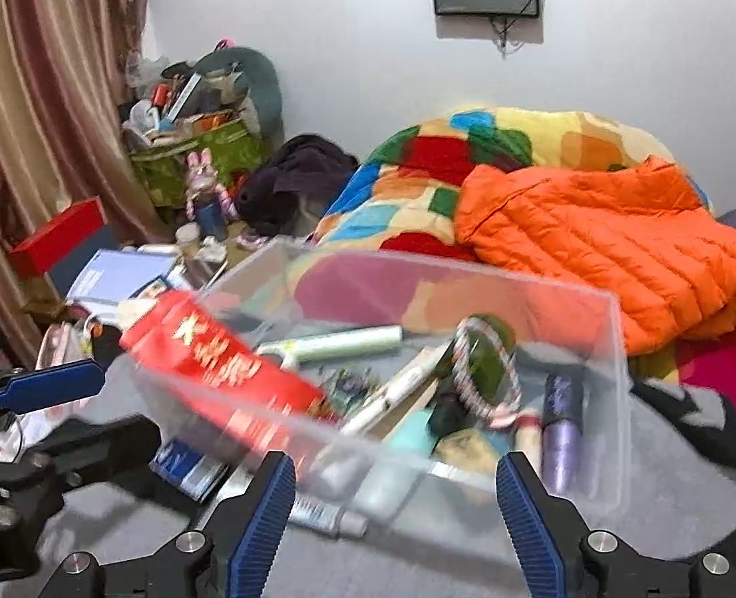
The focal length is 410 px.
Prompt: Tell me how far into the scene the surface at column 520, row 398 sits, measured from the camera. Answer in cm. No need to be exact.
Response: approximately 26 cm

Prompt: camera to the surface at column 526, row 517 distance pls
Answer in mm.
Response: approximately 80 mm

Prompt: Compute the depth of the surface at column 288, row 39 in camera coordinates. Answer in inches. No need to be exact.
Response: approximately 63 in

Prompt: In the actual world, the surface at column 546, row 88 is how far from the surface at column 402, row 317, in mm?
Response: approximately 1555 mm

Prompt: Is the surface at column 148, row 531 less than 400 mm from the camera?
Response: yes

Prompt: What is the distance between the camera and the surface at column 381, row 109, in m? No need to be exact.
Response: approximately 1.70 m

